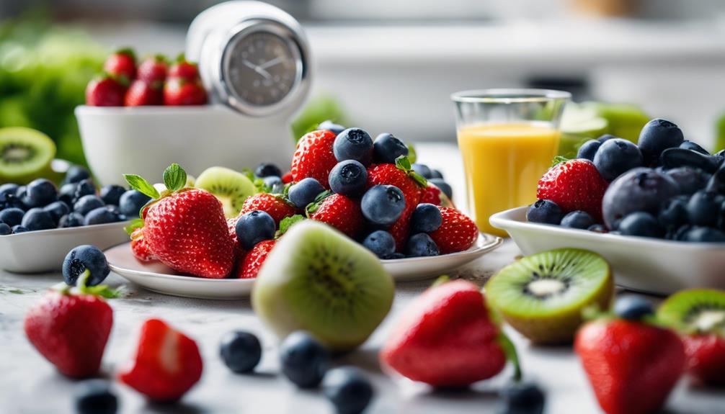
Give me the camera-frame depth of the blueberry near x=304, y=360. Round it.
about 17in
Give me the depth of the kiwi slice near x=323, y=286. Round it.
about 18in
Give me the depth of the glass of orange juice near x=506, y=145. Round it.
about 27in
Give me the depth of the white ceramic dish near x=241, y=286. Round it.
about 21in
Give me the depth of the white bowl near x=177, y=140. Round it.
about 30in
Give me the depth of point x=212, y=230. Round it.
about 22in
